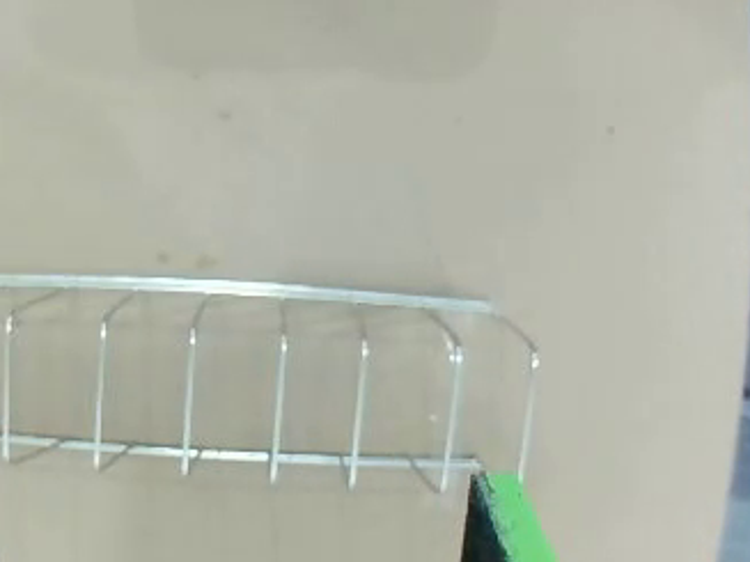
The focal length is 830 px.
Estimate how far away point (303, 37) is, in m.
0.430
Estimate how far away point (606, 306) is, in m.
0.434
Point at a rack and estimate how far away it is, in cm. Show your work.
Location: (322, 331)
Endpoints: (190, 477), (204, 280)
Span in pixels = sqrt((204 - 190)^2 + (477 - 280)^2) = 197 px
Actual span: about 10.8 cm
Distance from the camera = focal length * actual span / span in pixels = 830 * 10.8 / 197 = 45.5 cm
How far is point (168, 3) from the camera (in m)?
0.431
